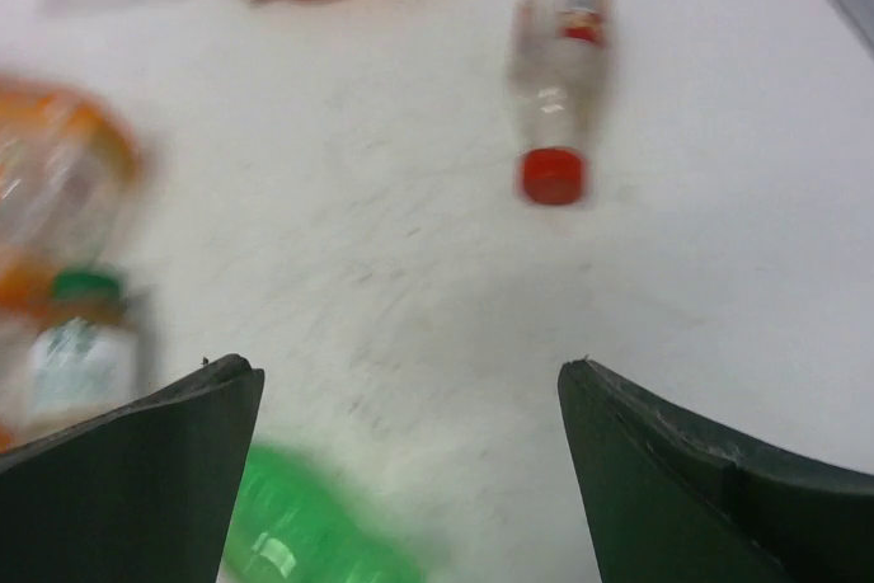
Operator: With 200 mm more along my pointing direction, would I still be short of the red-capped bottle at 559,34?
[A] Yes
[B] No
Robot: [A]
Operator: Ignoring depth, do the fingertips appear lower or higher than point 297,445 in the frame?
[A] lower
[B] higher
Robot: [B]
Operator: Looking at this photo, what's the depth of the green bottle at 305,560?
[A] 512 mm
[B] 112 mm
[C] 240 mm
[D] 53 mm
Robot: [C]
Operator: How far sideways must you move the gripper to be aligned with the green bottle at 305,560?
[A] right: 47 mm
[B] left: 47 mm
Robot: [B]
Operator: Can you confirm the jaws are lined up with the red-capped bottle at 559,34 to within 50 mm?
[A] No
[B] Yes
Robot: [A]
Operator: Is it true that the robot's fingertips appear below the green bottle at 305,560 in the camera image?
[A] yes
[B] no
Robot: [B]
